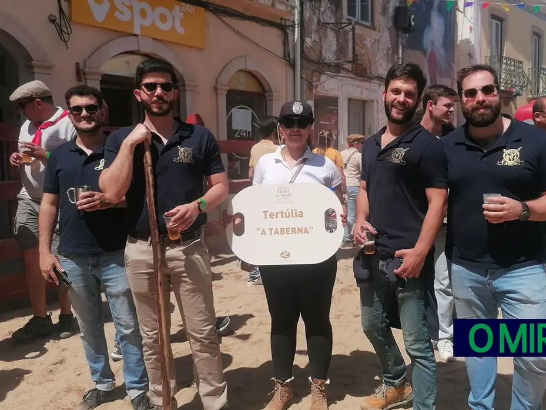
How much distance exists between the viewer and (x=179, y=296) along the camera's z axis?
2.97 m

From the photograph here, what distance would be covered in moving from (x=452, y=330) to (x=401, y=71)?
2182 millimetres

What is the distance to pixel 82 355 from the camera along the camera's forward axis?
422 centimetres

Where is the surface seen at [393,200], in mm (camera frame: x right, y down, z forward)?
(637, -22, 2782)

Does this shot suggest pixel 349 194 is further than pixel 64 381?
Yes

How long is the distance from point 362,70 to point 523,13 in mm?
8813

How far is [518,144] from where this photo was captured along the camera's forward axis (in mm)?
2407

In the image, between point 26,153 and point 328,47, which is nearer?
point 26,153

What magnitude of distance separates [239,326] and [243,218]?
2030 millimetres

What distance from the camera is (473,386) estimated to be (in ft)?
8.62

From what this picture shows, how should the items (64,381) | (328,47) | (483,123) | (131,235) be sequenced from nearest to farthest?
1. (483,123)
2. (131,235)
3. (64,381)
4. (328,47)

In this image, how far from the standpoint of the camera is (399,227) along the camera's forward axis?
277 centimetres

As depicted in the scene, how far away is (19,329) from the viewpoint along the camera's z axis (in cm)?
459

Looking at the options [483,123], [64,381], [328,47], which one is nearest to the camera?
[483,123]

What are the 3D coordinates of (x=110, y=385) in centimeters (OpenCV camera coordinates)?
(-103, 115, 343)

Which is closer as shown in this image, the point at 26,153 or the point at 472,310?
the point at 472,310

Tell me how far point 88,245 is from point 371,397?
75.6 inches

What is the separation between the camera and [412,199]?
108 inches

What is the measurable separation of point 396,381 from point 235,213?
4.60 feet

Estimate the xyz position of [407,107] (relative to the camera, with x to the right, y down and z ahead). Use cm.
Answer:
(72, -52, 281)

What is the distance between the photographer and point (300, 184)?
119 inches

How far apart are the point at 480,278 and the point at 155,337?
1771mm

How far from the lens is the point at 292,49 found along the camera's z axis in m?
10.1
